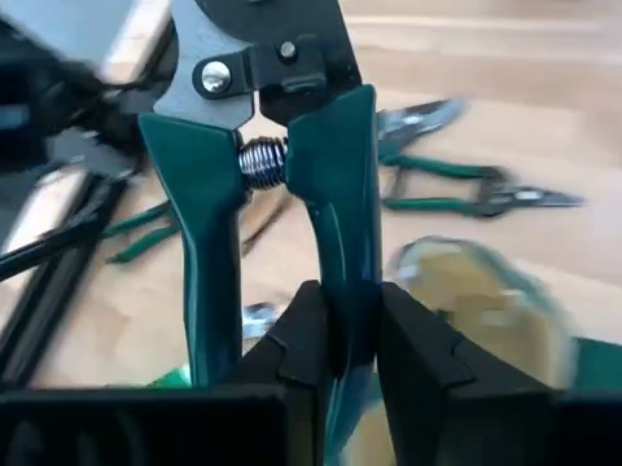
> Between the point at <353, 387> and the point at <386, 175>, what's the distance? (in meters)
0.329 metres
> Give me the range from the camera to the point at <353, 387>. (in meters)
0.099 metres
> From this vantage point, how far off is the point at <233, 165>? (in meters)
0.095 metres
